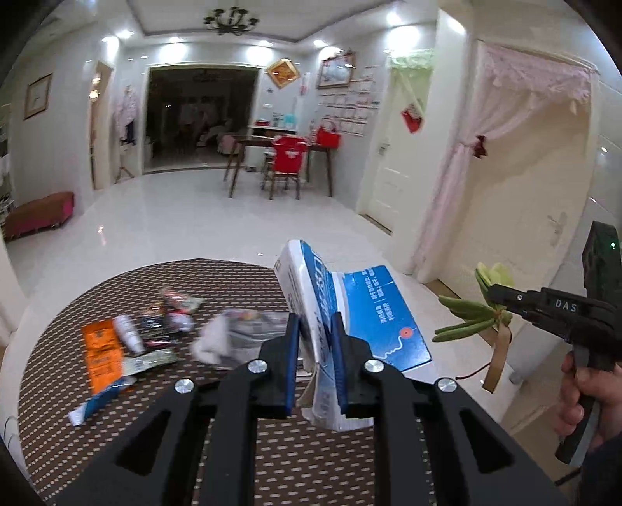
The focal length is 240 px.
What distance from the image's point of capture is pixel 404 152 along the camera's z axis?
89.80 inches

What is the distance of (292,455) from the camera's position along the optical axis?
17.1 cm

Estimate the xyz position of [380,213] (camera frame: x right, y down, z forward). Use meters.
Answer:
(0.809, -0.583, 2.773)

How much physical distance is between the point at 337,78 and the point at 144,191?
3.276 m

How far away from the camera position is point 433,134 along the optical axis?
1.410m

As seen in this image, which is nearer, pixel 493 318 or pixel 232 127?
pixel 493 318

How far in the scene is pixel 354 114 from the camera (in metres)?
2.701

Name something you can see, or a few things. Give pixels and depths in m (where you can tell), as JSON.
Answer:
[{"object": "small white tube", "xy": [128, 333], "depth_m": 0.221}, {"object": "blue-and-white sachet", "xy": [101, 401]}, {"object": "flattened blue-and-white carton", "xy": [365, 311]}, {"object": "round table", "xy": [295, 464], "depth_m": 0.164}, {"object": "orange packet", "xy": [101, 356]}, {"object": "crumpled white tissue", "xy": [212, 344], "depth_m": 0.238}]

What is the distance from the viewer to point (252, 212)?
2481 millimetres

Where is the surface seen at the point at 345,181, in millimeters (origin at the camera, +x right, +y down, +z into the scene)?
(435, -1090, 3108)

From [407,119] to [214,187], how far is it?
266.3 centimetres

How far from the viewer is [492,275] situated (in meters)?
0.196

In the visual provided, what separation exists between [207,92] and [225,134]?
3.560 feet

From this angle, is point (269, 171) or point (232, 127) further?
point (232, 127)

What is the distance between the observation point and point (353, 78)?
256.0 cm

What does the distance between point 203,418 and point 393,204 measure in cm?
276.1

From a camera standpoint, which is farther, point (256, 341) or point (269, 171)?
point (269, 171)

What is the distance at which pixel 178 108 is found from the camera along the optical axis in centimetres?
361.9
